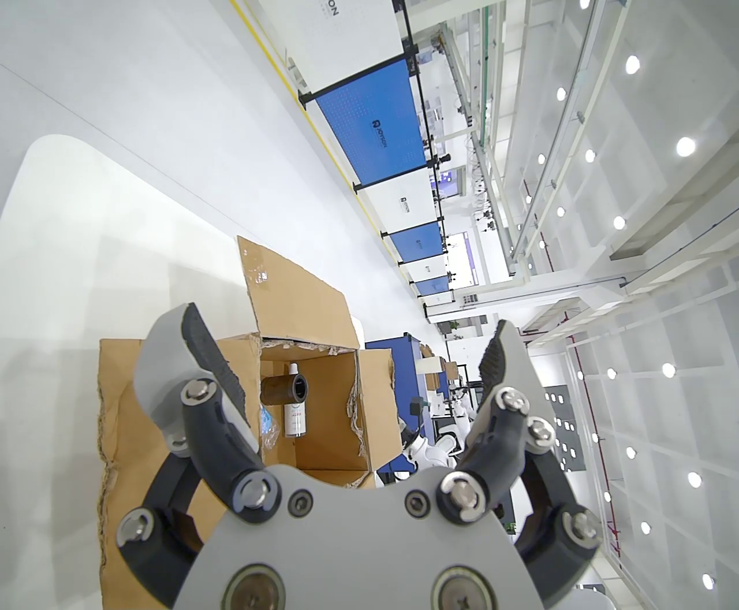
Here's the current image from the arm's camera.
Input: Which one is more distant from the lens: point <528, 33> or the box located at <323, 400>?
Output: Point <528, 33>.
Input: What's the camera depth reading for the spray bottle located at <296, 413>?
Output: 0.53 m.
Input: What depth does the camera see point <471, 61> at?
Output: 5.73 m.
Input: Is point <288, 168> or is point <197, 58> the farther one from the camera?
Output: Point <288, 168>.
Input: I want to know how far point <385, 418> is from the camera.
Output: 0.59 m.
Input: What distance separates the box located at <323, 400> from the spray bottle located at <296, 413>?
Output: 0.06 m.
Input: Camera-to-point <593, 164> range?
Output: 5.08 m.
